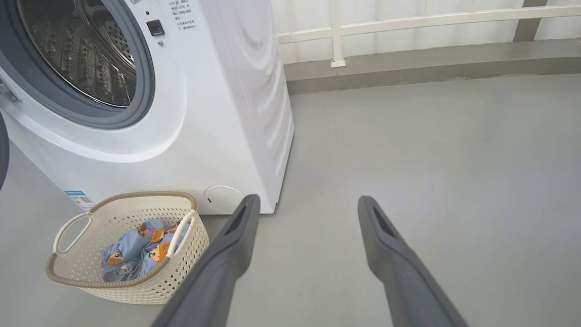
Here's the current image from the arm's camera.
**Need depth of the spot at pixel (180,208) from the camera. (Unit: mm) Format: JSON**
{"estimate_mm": 604}

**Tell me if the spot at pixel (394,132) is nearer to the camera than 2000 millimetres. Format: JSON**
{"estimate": true}

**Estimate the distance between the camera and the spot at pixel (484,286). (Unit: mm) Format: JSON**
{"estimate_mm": 427}

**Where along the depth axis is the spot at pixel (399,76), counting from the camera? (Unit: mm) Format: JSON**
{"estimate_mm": 1126}

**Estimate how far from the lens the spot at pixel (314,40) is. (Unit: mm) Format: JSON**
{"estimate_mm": 1287}

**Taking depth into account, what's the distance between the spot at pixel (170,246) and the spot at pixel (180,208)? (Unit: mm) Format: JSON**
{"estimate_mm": 169}

